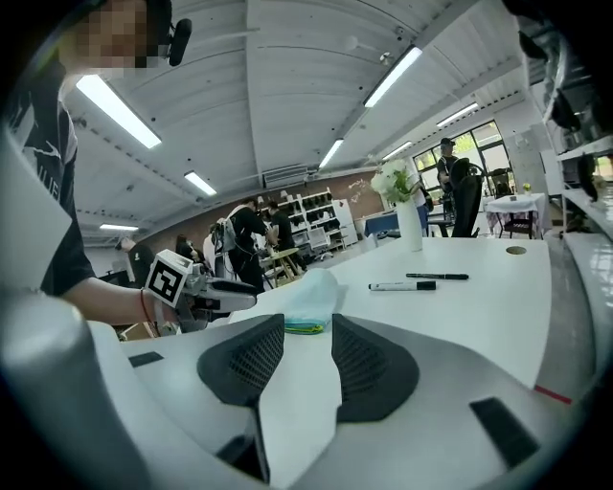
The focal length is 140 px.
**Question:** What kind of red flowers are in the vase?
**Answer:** The flowers in the vase are white, not red.

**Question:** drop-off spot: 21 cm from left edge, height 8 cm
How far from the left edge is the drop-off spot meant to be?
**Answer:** 21 cm

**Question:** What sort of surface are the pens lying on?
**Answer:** A smooth white tabletop

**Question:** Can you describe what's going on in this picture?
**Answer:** A gripper's dark, ridged jaws reach over a white table holding two pens, a vase of white flowers and a pale blue item. A person on the left holds another device with a black-and-white square marker on it. Several other people are farther back in a large room with shelves and long ceiling lights.

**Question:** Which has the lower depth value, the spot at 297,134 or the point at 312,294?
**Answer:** The point at 312,294

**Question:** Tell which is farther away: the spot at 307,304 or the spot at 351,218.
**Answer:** The spot at 351,218

